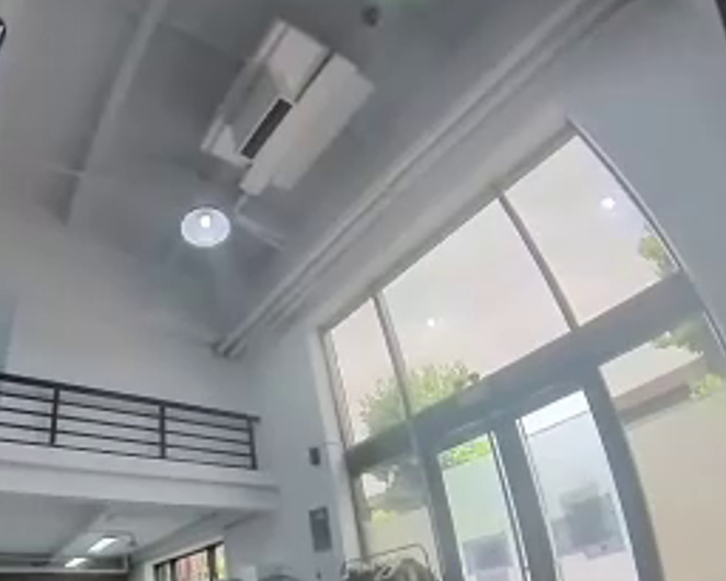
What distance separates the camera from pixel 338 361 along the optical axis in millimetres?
5255

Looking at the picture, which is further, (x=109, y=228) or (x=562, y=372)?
(x=109, y=228)

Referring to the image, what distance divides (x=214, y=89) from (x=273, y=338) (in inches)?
123.34

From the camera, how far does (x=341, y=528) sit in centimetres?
388.8

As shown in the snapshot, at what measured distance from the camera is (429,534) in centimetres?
359.1

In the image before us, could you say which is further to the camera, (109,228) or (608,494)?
(109,228)

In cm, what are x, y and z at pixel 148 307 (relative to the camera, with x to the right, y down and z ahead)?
(-283.0, 9.6, 540.1)

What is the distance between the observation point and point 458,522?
3.51 metres

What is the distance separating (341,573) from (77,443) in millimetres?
3162

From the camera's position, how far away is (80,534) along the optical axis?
14.340 ft

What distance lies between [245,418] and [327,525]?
187.1cm

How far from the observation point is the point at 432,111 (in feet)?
15.49

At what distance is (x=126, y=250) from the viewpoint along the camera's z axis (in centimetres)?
559.3

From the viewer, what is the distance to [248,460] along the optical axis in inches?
197.01

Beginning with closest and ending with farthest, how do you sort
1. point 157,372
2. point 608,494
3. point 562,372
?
point 608,494 < point 562,372 < point 157,372

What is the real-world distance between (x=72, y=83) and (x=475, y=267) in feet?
14.95

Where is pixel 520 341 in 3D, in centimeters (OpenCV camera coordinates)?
(135.7, 38.3, 385.6)

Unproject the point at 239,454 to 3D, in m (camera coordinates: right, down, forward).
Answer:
(-1.491, 2.023, 4.953)

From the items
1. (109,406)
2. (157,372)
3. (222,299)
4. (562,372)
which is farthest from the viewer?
(222,299)

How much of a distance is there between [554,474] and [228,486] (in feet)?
11.12

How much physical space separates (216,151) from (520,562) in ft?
15.05

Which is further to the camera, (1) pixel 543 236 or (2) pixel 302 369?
(2) pixel 302 369

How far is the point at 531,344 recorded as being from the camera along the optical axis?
3771 mm
